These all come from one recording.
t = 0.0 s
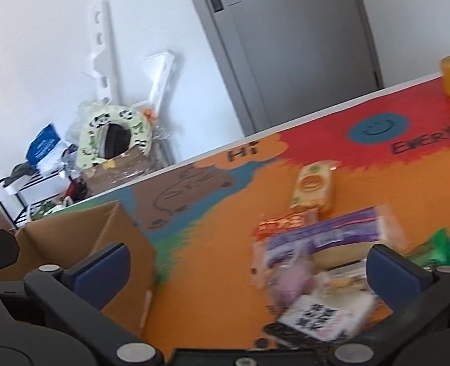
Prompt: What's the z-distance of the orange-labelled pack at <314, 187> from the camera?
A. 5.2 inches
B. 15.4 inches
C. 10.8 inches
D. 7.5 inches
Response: B

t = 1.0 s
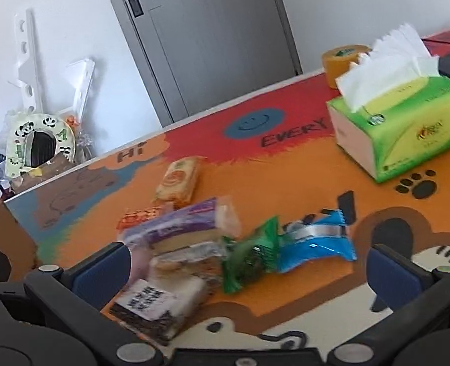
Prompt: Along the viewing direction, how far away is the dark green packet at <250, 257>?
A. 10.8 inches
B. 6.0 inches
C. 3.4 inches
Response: A

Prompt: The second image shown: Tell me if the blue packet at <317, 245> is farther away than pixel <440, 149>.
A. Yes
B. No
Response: B

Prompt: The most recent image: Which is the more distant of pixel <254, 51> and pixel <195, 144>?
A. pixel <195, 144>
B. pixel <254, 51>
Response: B

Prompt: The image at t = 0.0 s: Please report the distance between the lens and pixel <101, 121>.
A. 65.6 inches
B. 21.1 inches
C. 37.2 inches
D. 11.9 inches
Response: A

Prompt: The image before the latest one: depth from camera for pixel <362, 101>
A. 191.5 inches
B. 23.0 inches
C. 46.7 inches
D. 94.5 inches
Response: B

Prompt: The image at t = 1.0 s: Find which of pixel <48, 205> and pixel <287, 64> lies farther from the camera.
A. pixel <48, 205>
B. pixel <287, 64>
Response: B

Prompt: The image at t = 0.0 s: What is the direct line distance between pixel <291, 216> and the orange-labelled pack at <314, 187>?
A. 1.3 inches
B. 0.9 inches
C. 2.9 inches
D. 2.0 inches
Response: D

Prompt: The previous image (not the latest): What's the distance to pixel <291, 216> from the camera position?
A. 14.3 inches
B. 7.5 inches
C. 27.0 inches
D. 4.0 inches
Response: A

